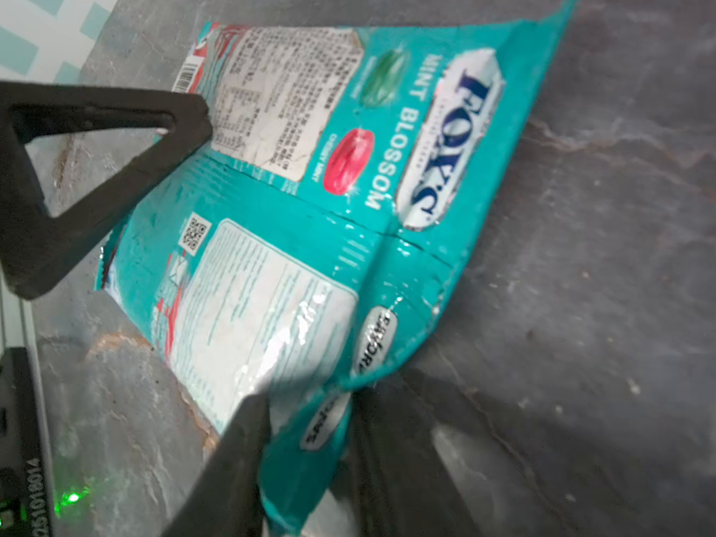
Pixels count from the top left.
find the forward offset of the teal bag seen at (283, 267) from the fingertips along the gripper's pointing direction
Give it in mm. 17 mm.
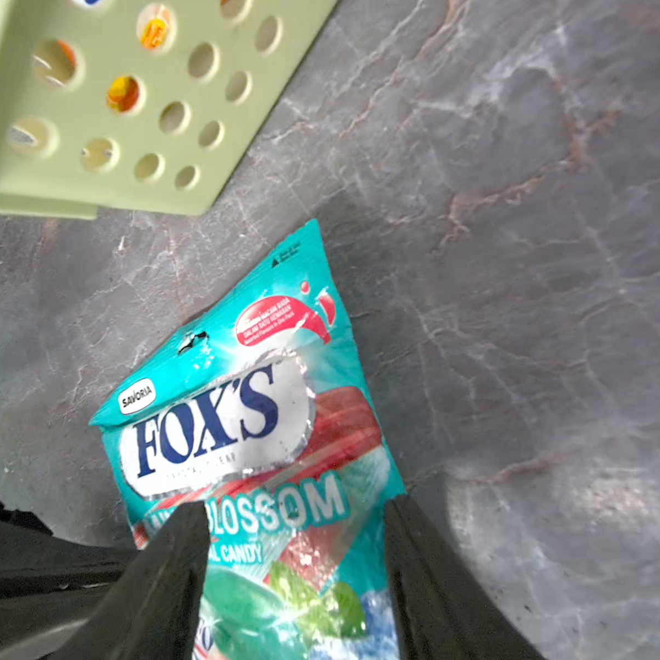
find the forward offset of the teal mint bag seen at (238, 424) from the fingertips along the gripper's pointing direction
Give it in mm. 24 mm.
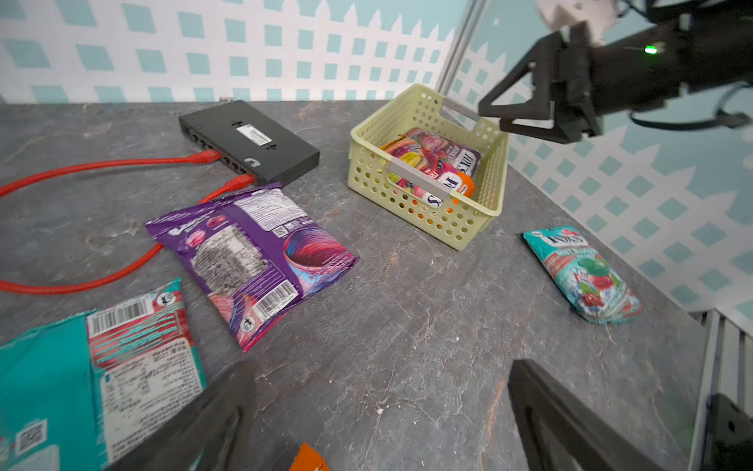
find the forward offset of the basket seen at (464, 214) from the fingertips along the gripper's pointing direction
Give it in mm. 242 mm.
